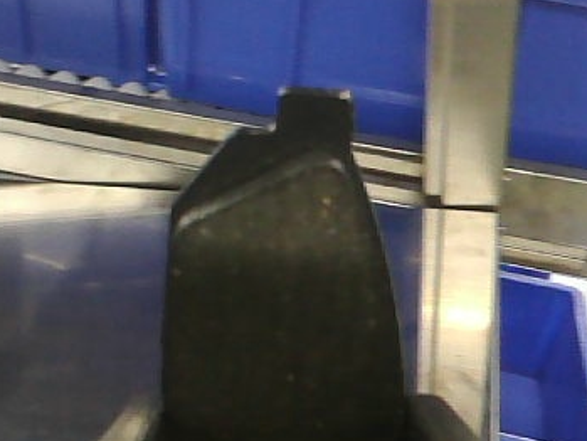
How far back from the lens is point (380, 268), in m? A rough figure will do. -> Close to 0.11 m.
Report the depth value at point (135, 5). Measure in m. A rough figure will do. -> Roughly 0.81 m.
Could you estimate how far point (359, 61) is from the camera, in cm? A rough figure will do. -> About 75 cm.
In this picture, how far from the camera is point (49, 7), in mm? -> Around 825 mm.
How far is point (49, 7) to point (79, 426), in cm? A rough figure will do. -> ~48 cm
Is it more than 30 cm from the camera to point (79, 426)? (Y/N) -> Y
